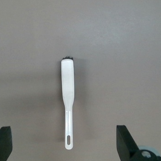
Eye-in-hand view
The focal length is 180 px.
Distance from the claw tips to the brush at (68, 91) is estimated at 39.4 cm.
